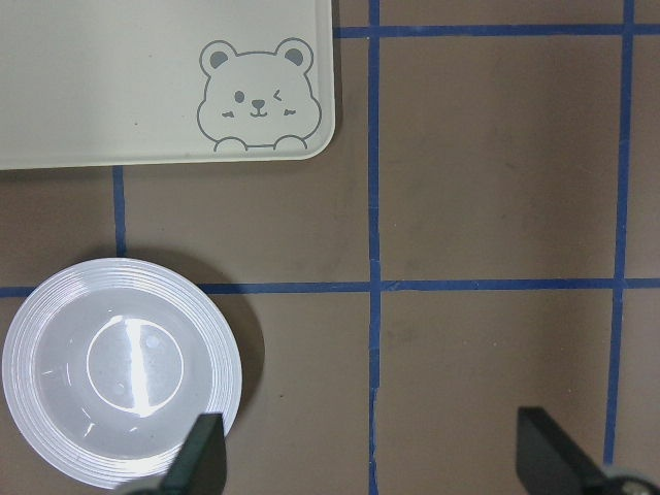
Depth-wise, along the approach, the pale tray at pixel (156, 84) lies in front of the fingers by 30.5 cm.
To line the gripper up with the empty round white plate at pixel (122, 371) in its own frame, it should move 21.9 cm left and 9.8 cm down.
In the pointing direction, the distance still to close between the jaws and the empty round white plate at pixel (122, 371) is 30.0 cm.
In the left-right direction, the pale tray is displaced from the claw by 17.6 cm left.
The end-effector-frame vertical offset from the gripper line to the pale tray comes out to 17.7 cm up.
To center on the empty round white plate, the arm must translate left.
